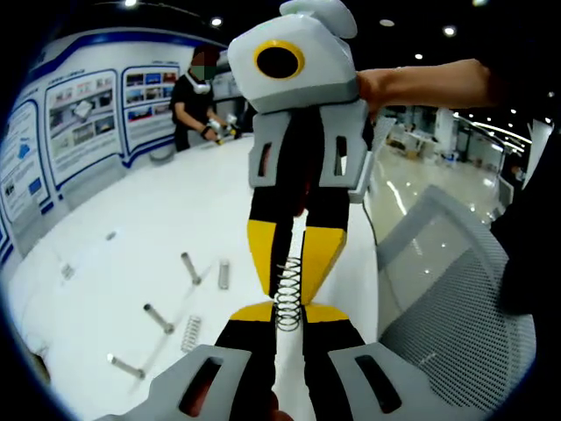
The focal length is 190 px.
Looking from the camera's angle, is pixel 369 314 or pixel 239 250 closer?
pixel 369 314

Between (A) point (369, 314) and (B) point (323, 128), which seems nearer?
(B) point (323, 128)

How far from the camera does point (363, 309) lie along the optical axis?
211 millimetres

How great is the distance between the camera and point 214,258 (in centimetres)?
29.6

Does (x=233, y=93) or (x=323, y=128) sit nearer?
(x=323, y=128)

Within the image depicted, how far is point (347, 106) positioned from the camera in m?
0.10

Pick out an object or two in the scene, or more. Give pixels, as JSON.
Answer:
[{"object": "spring", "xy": [288, 294]}]

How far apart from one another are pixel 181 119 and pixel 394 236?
55.14 inches

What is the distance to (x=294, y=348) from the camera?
17.2 cm

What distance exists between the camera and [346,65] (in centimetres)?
7.2

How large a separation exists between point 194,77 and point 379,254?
160.1 centimetres

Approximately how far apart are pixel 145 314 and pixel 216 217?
0.26 m

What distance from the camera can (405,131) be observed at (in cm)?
421.4

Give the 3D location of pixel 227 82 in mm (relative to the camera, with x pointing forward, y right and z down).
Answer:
(2088, -803, -1894)

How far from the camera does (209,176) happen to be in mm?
641

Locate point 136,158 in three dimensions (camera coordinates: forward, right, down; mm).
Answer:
(1626, -1752, -676)

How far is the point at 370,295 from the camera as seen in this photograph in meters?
0.23

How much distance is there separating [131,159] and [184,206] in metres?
1.98
